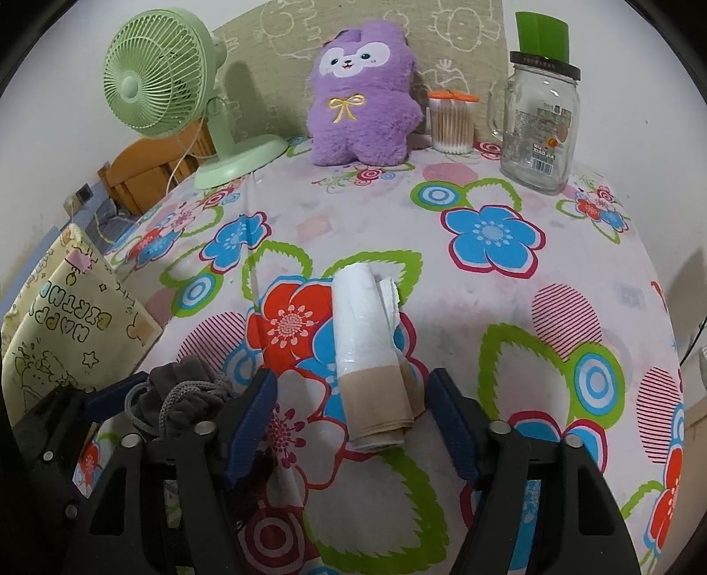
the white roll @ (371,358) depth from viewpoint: 11.7 cm
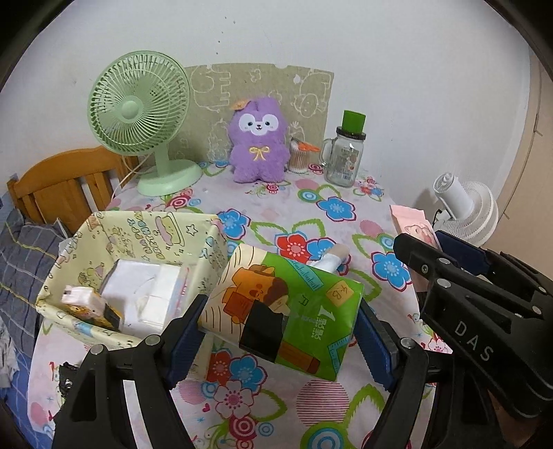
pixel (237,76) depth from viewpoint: 40.9 cm
